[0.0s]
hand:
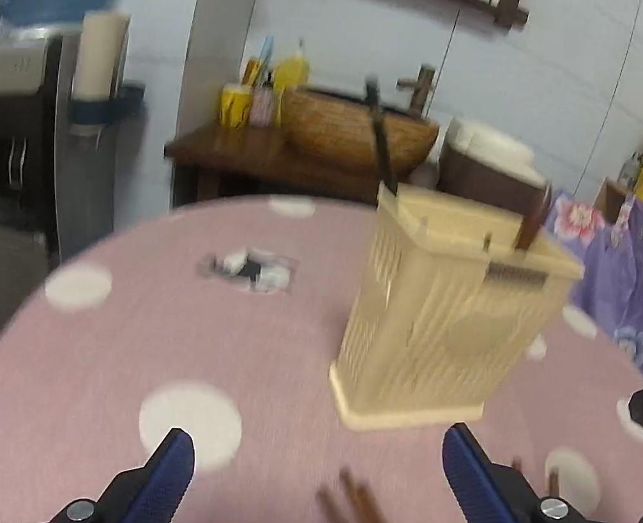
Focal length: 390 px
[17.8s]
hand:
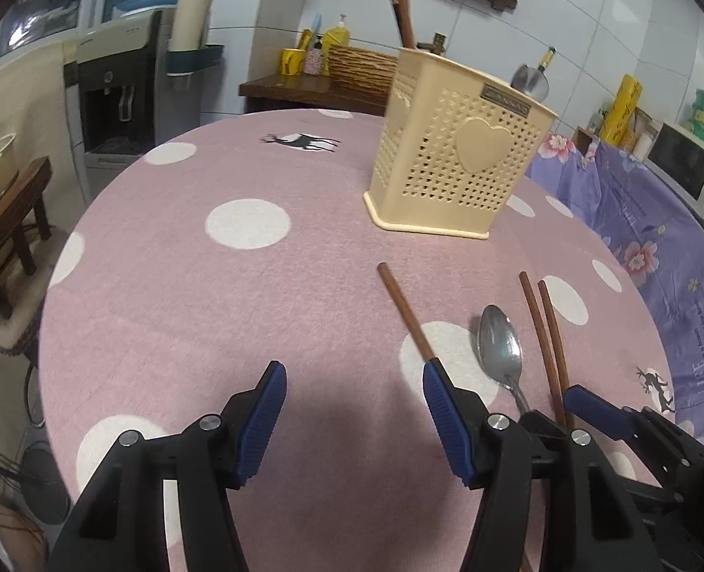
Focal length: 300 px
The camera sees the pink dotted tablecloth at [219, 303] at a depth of 17 cm.
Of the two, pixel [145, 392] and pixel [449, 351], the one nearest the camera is pixel [145, 392].
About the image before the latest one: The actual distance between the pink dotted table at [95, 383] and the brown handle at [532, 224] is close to 34 cm.
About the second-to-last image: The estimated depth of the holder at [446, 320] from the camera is 22 cm.
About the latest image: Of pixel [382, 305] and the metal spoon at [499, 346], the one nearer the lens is the metal spoon at [499, 346].
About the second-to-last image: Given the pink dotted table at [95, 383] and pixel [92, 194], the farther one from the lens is pixel [92, 194].
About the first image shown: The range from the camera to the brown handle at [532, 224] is 26 cm.
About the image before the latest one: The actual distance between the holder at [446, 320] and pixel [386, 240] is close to 6 cm.
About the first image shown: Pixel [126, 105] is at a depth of 68 cm.
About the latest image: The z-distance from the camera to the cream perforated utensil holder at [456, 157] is 21 cm.
